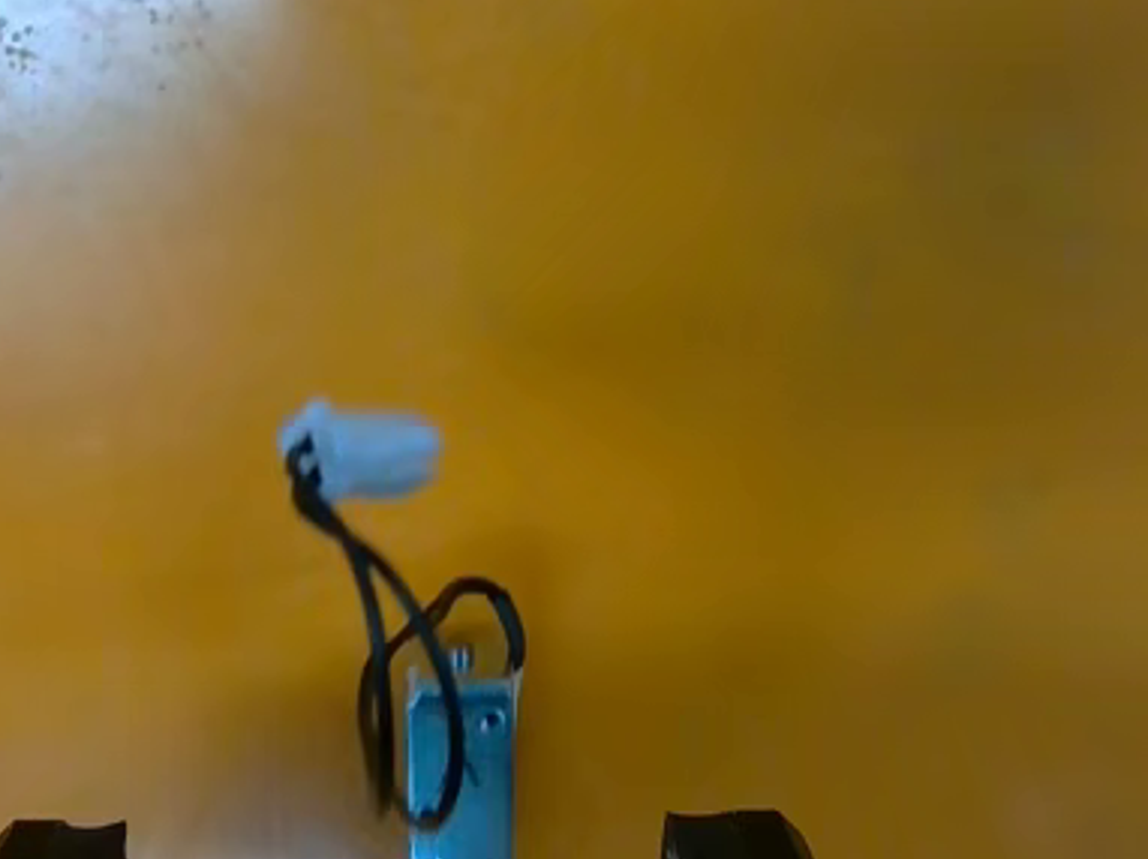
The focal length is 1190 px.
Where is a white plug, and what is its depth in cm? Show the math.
Pixel: (335, 455)
Endpoints: (281, 444), (432, 469)
Span in the image = sqrt((432 - 281)**2 + (469 - 444)**2) = 153 px
Real span ~ 1.5 cm
Depth = focal length * real span / span in the image = 1190 * 1.5 / 153 = 11.7 cm
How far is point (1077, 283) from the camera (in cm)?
11.1
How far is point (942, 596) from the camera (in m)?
0.12
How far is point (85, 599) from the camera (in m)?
0.12
